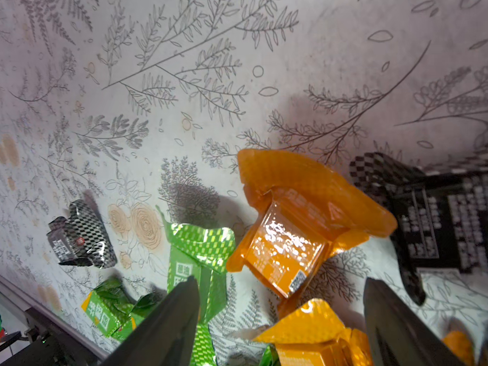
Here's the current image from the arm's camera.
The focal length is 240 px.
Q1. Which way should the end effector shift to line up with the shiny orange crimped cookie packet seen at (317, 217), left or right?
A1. Right.

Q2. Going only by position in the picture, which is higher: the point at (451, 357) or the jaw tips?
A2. The jaw tips.

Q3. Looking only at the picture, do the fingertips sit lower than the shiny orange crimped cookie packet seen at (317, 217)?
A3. Yes.

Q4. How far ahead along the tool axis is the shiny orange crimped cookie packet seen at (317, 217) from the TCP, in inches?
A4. Around 1.1 inches.

